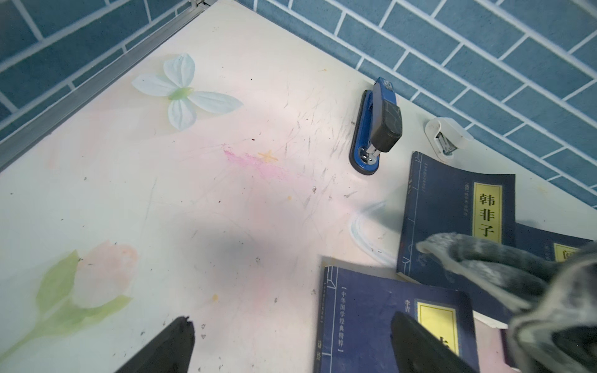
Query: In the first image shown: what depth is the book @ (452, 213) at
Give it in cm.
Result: It's roughly 26.8 cm from the lens.
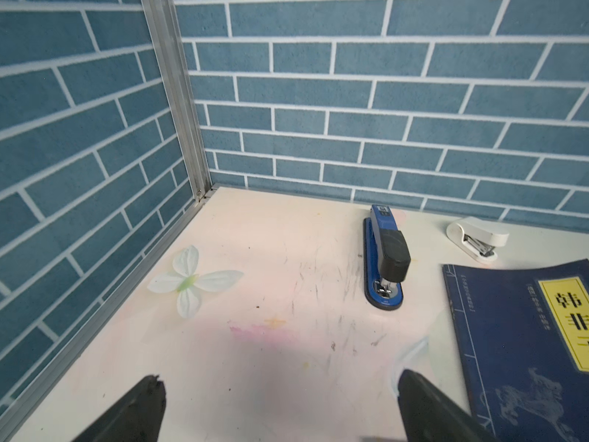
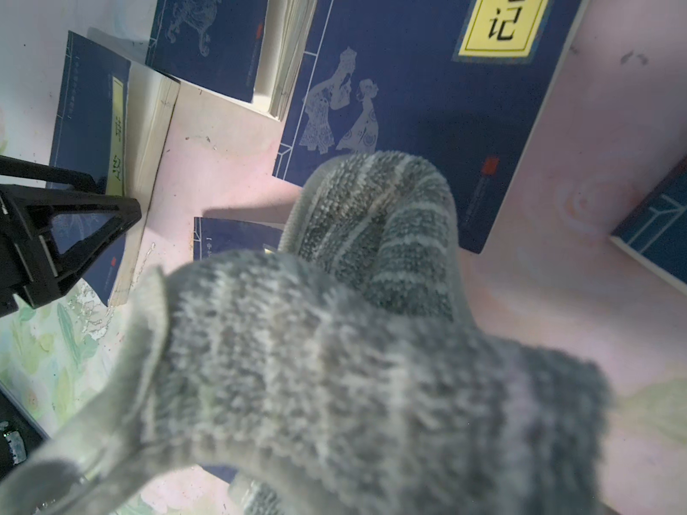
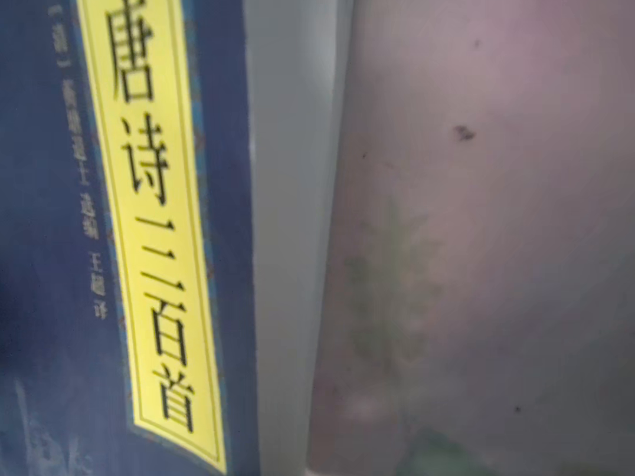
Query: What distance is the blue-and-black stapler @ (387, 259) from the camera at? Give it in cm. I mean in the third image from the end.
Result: The camera is 25.9 cm from the blue-and-black stapler @ (387, 259).
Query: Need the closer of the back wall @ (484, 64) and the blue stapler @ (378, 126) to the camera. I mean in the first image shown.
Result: Going with the blue stapler.
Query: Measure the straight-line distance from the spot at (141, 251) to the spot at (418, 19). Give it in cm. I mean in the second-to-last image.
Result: Around 26.2 cm, point to point.
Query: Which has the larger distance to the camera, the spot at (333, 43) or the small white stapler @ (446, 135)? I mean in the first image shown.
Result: The spot at (333, 43) is the more distant one.
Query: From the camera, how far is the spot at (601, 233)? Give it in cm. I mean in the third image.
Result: Maybe 13.7 cm.
